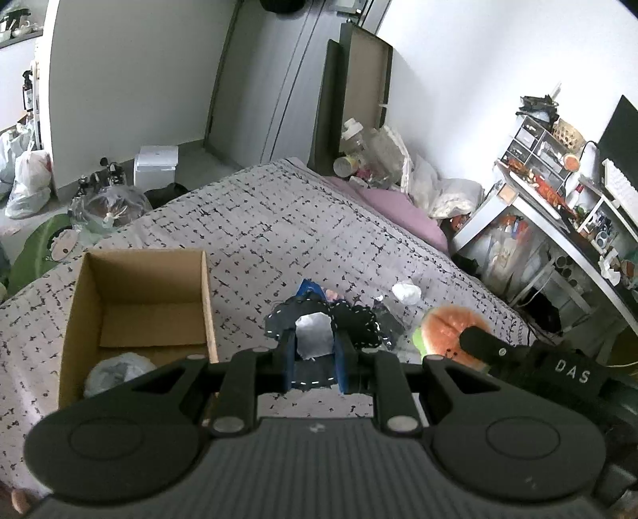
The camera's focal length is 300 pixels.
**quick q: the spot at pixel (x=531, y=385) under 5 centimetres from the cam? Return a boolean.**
False

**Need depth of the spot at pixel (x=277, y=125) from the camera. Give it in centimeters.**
127.7 centimetres

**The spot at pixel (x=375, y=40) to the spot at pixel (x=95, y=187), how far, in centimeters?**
118.1 centimetres

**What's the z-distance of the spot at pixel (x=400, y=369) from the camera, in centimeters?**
8.6 centimetres

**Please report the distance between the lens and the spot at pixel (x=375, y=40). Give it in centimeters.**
74.9 centimetres

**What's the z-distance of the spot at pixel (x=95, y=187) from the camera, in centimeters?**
93.7 centimetres

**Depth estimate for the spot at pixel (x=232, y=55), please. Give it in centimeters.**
119.6 centimetres

